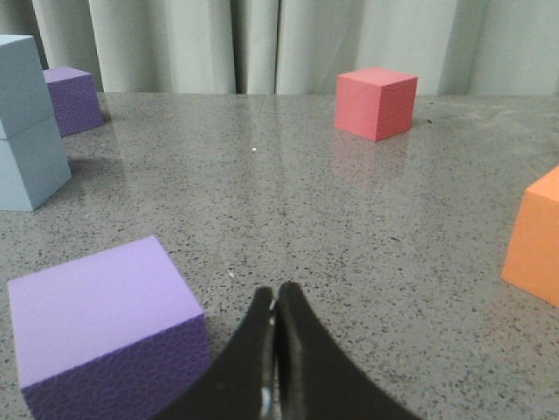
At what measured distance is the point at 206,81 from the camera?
62.4cm

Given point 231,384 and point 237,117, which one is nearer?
point 231,384

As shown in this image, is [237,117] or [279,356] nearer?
[279,356]

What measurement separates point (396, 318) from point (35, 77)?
0.315 meters

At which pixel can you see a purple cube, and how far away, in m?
(106, 328), 0.153 m

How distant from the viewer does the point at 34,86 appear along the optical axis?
1.100ft

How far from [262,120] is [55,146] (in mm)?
237

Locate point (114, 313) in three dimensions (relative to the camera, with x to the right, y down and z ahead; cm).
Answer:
(-6.0, 4.2, 15.9)

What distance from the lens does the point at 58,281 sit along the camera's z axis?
175 millimetres

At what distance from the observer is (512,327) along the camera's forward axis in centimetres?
23.2

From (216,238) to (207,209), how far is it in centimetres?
4.2

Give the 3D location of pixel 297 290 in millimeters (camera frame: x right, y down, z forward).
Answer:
(5, 23, 110)

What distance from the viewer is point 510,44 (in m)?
0.589

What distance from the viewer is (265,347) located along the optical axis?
0.083 meters

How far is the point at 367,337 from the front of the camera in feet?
0.744

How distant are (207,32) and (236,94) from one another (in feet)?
0.293

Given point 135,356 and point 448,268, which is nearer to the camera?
point 135,356

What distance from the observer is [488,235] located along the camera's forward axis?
307mm
